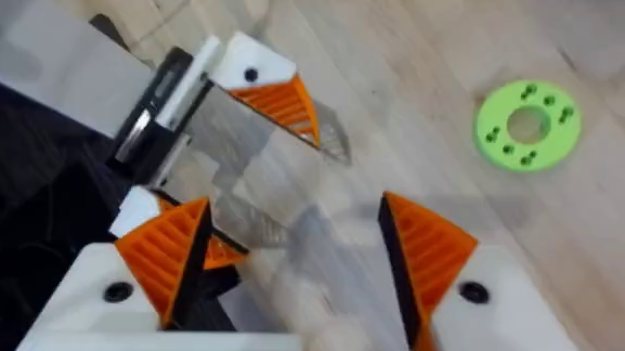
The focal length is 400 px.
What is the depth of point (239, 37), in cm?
27.9
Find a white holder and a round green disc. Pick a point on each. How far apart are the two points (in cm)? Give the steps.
White holder: at (244, 66), depth ≈ 27.8 cm
Round green disc: at (528, 124), depth ≈ 39.0 cm
Offset across the image ≈ 27.0 cm
Depth offset = 39.0 − 27.8 = 11.2 cm
Straight-line distance = √(offset across the image² + depth offset²) = √(27.0² + 11.2²) = 29.2 cm
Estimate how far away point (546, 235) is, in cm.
39.0
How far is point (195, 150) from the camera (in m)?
0.48
